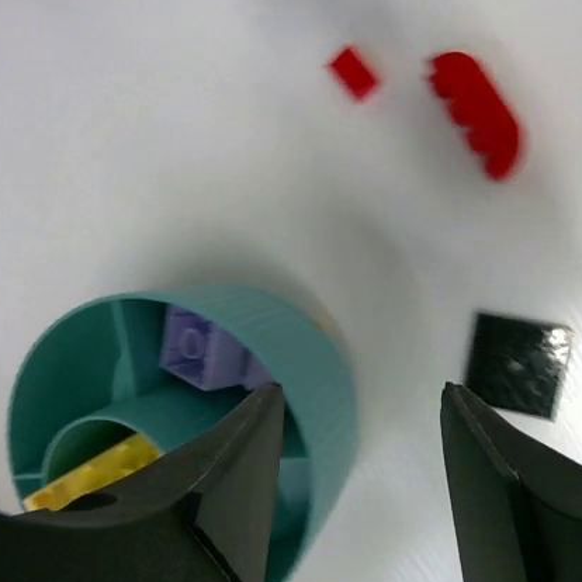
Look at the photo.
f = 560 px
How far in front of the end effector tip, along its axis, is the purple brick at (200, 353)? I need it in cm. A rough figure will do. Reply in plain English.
Approximately 6 cm.
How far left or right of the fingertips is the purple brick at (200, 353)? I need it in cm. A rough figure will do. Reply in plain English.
My estimate is 7 cm left.
